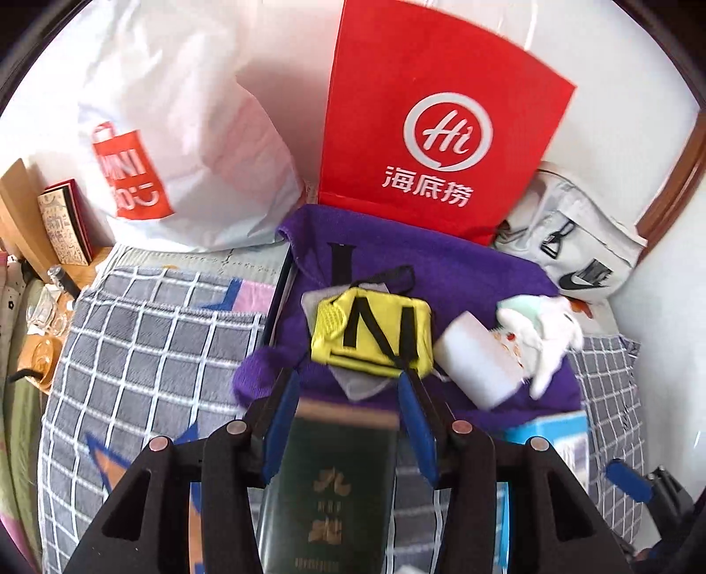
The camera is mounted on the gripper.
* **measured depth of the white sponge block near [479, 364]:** 20.5 cm
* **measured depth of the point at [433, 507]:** 17.9 cm
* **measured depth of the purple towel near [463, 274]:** 31.5 cm
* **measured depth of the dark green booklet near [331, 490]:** 13.0 cm
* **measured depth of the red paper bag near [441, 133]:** 20.1 cm
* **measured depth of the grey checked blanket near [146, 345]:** 20.7 cm
